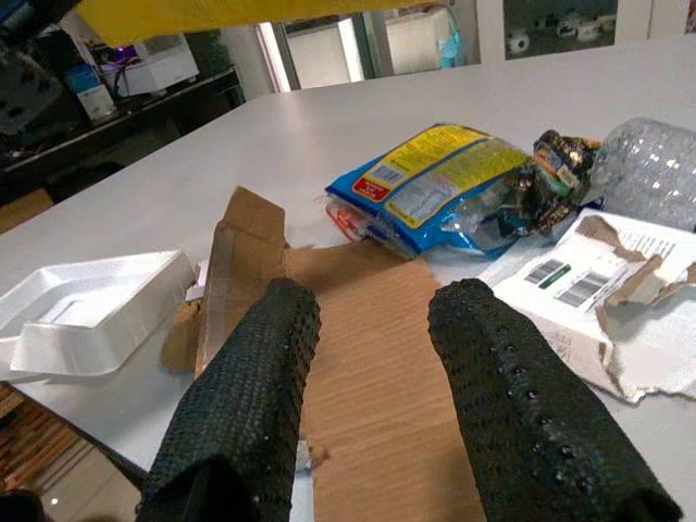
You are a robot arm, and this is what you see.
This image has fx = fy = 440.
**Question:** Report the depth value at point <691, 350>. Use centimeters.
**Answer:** 17.4 centimeters

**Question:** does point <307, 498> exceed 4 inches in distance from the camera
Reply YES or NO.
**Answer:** YES

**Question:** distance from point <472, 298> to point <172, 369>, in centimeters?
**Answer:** 23.3 centimeters

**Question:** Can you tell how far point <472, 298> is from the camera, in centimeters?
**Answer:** 8.9 centimeters

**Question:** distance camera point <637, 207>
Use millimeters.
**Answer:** 233 millimeters

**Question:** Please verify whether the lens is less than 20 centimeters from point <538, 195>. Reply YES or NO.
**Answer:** NO

